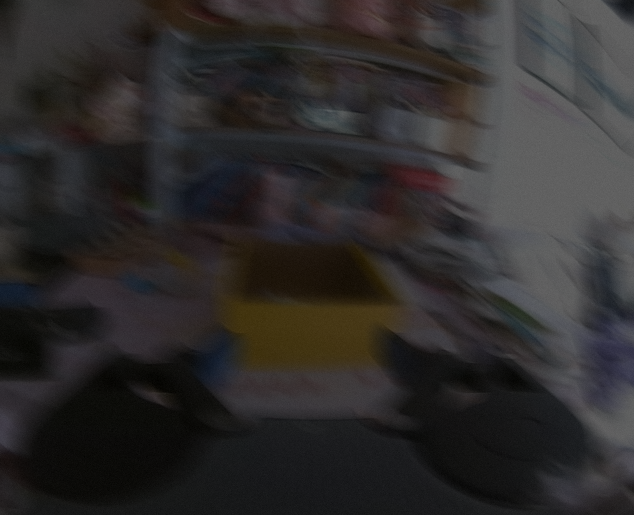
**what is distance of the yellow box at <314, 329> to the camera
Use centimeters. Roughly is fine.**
39 cm.

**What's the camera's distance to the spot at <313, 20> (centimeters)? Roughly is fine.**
60 cm.

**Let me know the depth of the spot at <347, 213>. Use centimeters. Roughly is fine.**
86 cm.

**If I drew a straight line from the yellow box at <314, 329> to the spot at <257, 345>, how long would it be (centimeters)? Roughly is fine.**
8 cm.

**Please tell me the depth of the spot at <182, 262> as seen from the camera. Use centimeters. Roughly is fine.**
54 cm.

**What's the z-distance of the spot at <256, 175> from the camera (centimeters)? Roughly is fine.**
84 cm.

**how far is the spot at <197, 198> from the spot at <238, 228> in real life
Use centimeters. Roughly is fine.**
21 cm.

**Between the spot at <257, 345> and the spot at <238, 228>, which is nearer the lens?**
The spot at <257, 345>.

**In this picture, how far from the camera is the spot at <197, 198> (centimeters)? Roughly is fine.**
85 cm.

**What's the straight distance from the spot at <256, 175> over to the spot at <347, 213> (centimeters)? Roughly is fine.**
29 cm.

